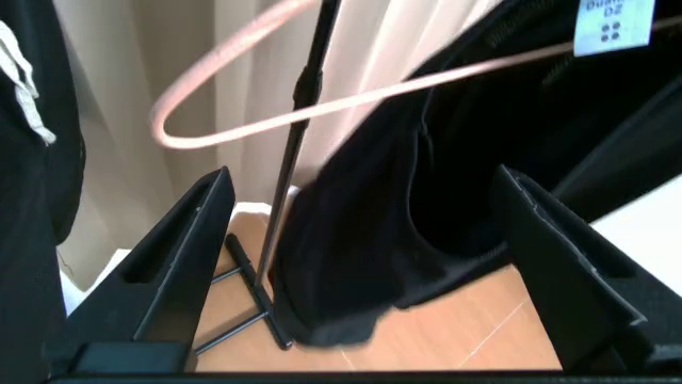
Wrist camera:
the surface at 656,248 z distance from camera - 1015 millimeters
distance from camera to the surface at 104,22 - 493 millimeters
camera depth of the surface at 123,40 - 538 millimeters
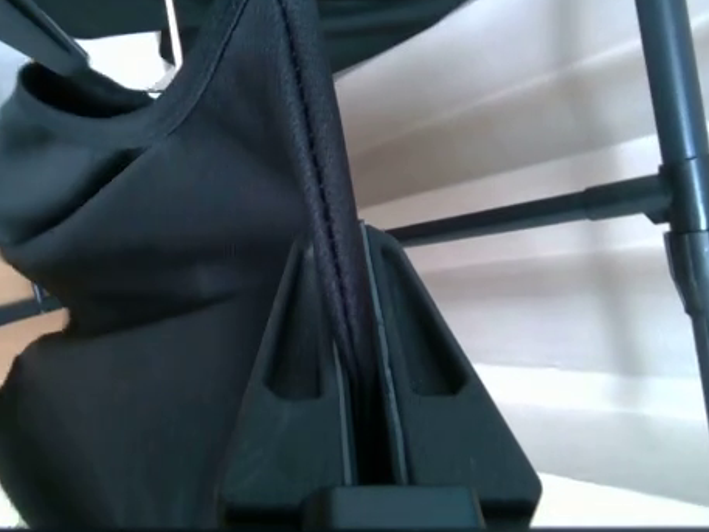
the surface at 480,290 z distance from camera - 710 millimeters
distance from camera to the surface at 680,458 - 587 millimeters
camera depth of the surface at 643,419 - 602 millimeters
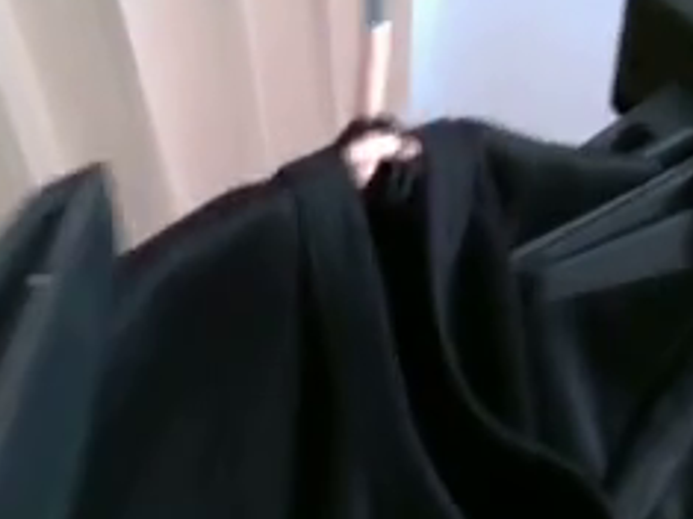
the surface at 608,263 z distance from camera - 272 millimeters
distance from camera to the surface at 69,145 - 857 millimeters
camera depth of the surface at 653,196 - 273 millimeters
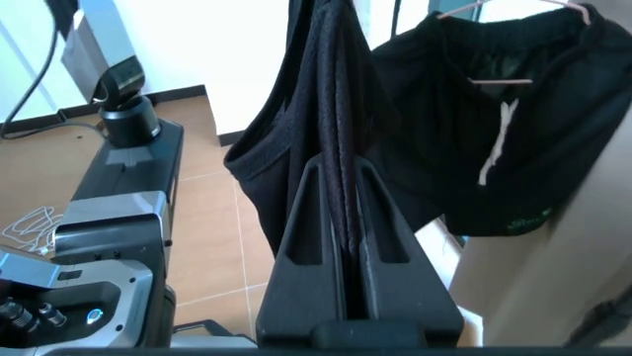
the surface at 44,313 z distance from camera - 358 millimeters
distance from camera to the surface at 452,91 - 517 millimeters
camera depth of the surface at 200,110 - 2383 millimeters
